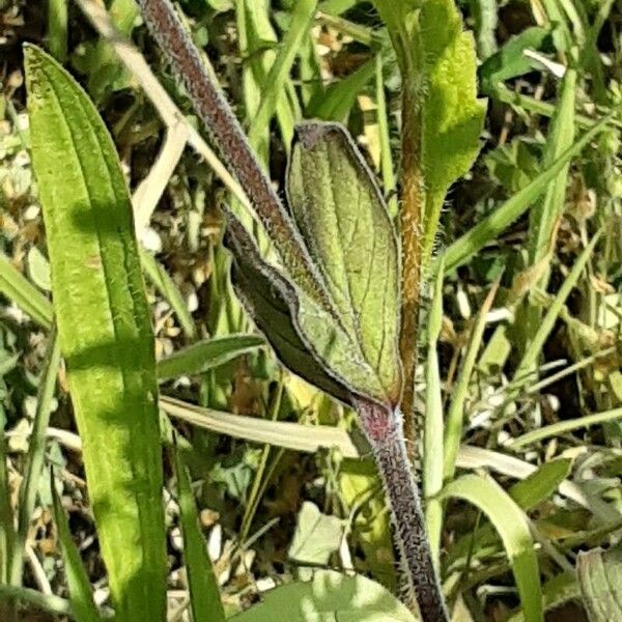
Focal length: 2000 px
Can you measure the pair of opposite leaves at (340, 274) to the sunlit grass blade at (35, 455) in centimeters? 5.6 cm
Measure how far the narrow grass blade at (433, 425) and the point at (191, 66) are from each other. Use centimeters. 6.9 cm
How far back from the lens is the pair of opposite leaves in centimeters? 24.2 cm
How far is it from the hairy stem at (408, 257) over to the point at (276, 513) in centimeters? 6.4 cm
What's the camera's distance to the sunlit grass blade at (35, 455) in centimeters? 27.2 cm
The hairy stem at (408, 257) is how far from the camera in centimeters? 25.1 cm
